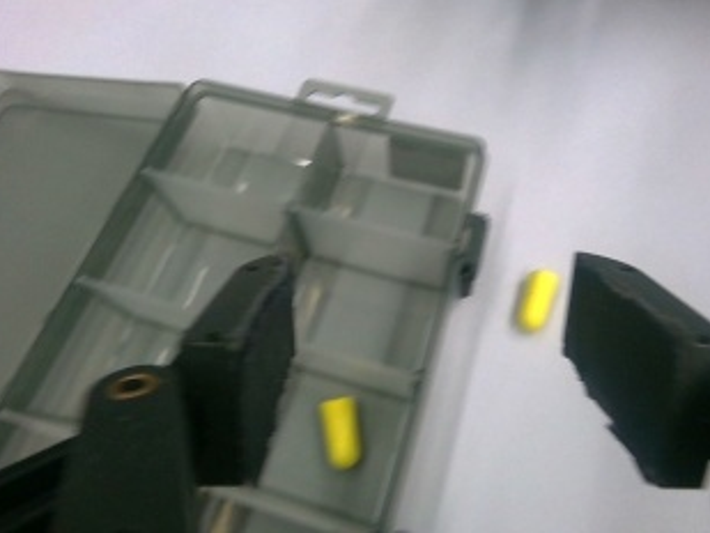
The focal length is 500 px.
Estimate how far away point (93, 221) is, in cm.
23.3
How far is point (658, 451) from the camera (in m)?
0.073
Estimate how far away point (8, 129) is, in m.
0.257
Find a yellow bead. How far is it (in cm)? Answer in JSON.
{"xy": [338, 410], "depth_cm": 18.3}
